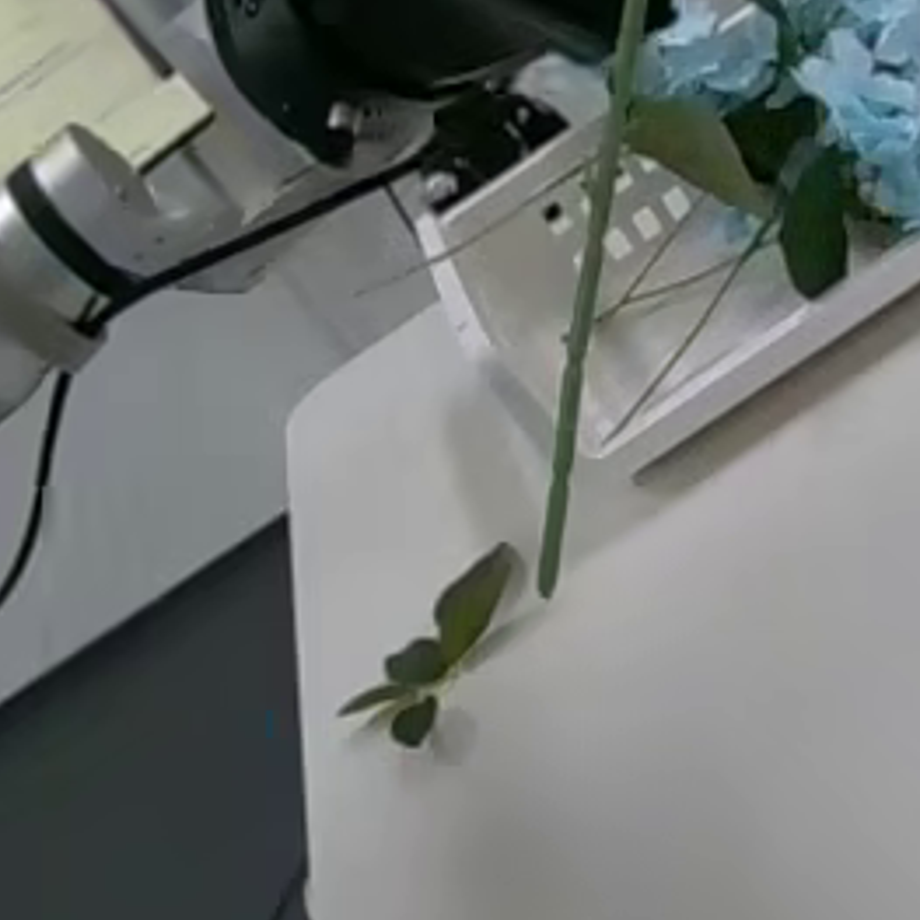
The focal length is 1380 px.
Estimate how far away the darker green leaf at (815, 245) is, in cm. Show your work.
Physical size ≈ 7.9 cm
Edge pixels: (815, 155), (815, 299)
Size in the image = 299 − 155 = 144 px
Depth = focal length × physical size ÷ size in the image = 1380 × 7.9 ÷ 144 = 75.7 cm
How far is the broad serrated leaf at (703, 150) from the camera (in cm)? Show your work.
Physical size ≈ 4.3 cm
Edge pixels: (687, 180), (723, 116)
Size in the image = √((723 − 687)² + (180 − 116)²) = 73 px
Depth = focal length × physical size ÷ size in the image = 1380 × 4.3 ÷ 73 = 81.3 cm
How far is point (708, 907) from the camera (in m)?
0.531
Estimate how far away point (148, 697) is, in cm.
260.6
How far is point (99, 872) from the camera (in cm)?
225.8
